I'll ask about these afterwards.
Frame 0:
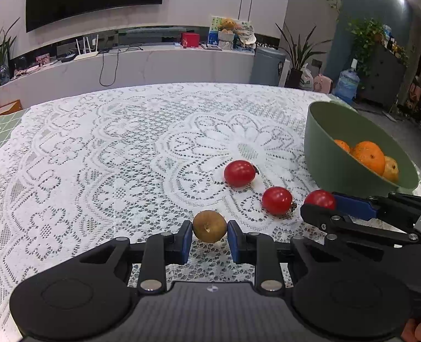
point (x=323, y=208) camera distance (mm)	148
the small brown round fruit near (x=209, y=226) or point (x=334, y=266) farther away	small brown round fruit near (x=209, y=226)
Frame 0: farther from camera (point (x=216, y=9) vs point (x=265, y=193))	point (x=216, y=9)
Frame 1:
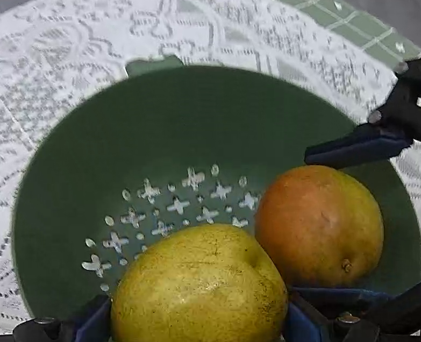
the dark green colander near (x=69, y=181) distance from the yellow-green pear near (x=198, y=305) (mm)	121
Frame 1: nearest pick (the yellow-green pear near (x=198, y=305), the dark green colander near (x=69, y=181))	yellow-green pear
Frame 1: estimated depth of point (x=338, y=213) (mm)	163
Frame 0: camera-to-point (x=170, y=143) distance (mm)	287
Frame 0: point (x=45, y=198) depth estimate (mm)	187
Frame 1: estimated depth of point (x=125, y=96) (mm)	222
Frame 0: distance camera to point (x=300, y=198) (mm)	234
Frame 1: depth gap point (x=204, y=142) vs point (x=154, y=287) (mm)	143
